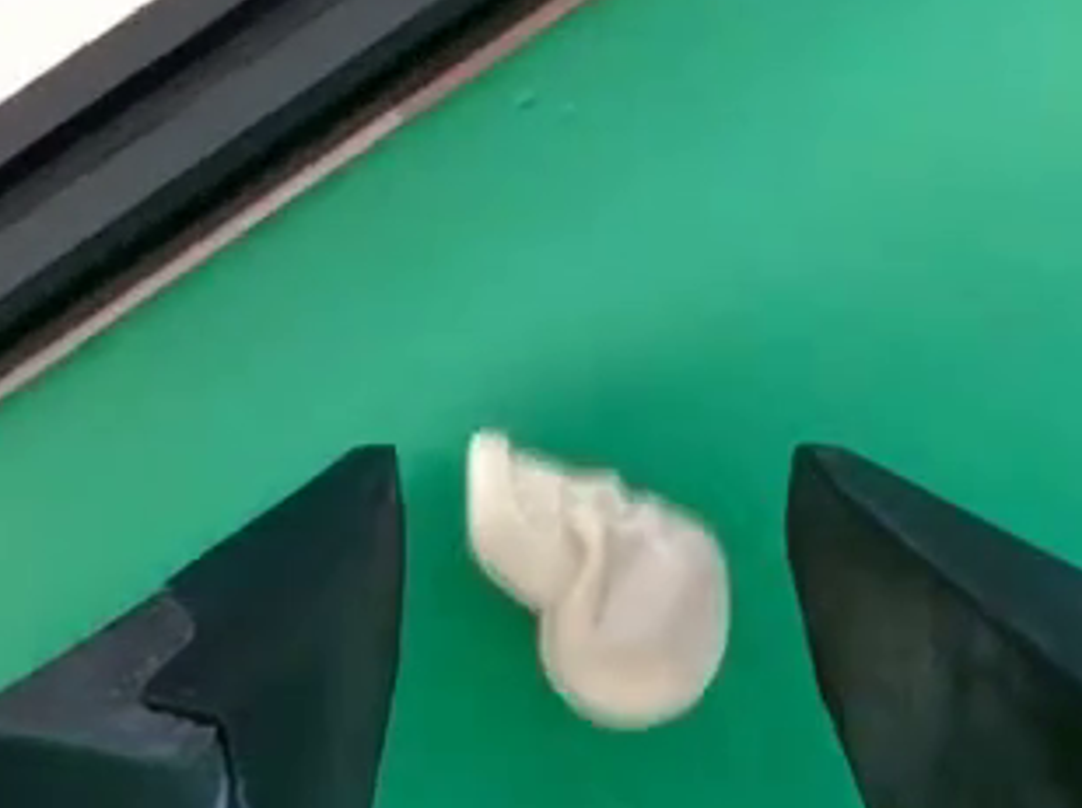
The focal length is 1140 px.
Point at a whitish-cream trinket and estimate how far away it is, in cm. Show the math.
Position in the image: (593, 582)
Edge pixels: (467, 531), (724, 659)
Apparent span = sqrt((724 - 467)^2 + (659 - 531)^2) = 287 px
True span ≈ 3.1 cm
Depth = focal length * true span / apparent span = 1140 * 3.1 / 287 = 12.3 cm
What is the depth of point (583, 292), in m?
0.132
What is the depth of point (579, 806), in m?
0.121
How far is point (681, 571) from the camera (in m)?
0.120
